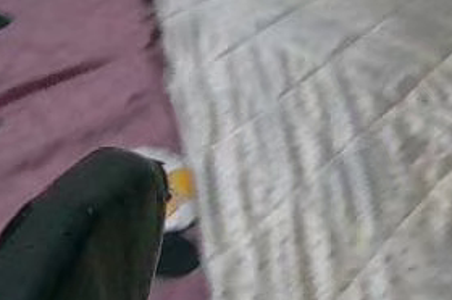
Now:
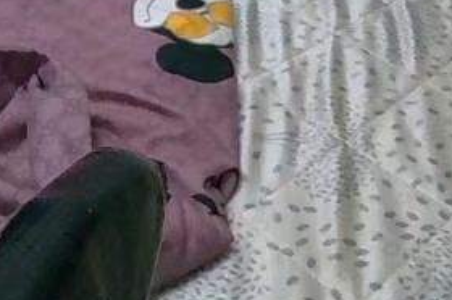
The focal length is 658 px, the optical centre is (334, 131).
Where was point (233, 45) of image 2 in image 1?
[195, 223]
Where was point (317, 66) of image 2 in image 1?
[279, 237]
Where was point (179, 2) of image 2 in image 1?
hidden
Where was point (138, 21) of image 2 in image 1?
hidden
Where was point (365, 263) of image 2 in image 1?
out of view
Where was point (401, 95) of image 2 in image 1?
[363, 264]
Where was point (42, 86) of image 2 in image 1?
out of view
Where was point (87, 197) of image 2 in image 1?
on the gripper
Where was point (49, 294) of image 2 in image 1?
on the gripper
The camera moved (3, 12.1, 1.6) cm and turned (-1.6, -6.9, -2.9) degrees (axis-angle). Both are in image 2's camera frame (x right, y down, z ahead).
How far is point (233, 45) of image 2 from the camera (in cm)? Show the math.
Same point in image 1: (195, 223)
Lens distortion: small
Corrected for the turn = (195, 223) rotated by (1.6, 6.9, 2.9) degrees = (273, 198)
Parallax in y = 198 − 45 = 153 px
Pixels from centre = 198 − 131 = 67 px
Depth = (focal length × move down − pixels from centre × move ahead) ÷ parallax = (658 × 12.1 − 67 × 1.6) ÷ 153 = (7961.8 − 107.2) ÷ 153 = 7854.6 ÷ 153 = 51.3 cm
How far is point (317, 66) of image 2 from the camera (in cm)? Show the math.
Same point in image 1: (279, 237)
Lens distortion: small
Corrected for the turn = (279, 237) rotated by (1.6, 6.9, 2.9) degrees = (354, 217)
Parallax in y = 217 − 66 = 151 px
Pixels from centre = 217 − 131 = 86 px
Depth = (focal length × move down − pixels from centre × move ahead) ÷ parallax = (658 × 12.1 − 86 × 1.6) ÷ 151 = (7961.8 − 137.6) ÷ 151 = 7824.2 ÷ 151 = 51.8 cm
